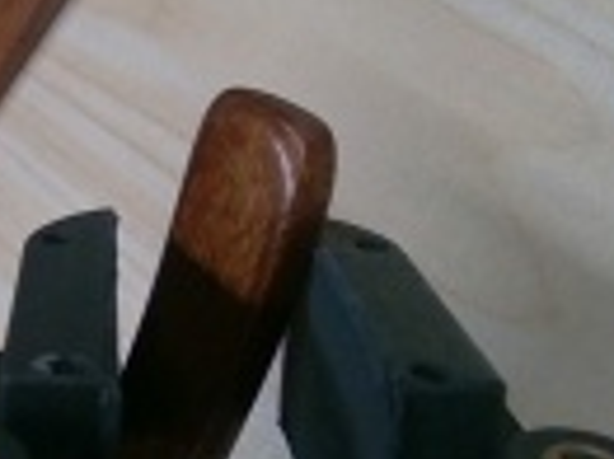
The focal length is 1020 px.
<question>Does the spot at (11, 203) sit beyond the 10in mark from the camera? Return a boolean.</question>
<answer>False</answer>
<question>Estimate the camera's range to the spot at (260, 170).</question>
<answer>Roughly 9.1cm</answer>
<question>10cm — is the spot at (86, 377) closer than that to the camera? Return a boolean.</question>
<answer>True</answer>
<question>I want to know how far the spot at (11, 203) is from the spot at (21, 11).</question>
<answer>Roughly 3.6cm</answer>
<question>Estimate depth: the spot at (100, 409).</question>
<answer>Roughly 7.3cm</answer>
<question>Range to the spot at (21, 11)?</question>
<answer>Roughly 17.9cm</answer>
